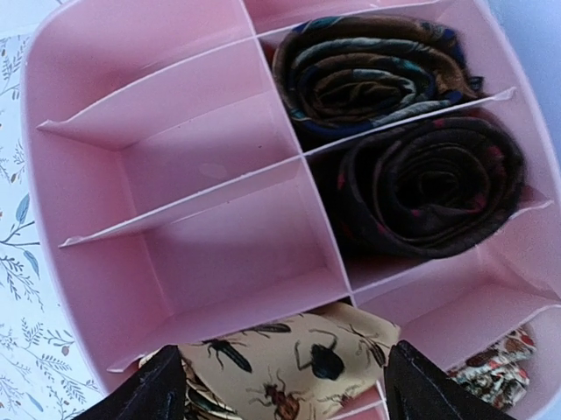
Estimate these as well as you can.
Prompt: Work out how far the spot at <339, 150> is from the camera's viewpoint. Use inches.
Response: 5

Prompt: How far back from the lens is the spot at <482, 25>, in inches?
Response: 4

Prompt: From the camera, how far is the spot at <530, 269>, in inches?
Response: 5

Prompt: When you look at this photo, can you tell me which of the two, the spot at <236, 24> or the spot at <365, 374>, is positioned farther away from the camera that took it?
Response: spot at <236, 24>

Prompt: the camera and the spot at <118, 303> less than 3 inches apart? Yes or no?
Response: No

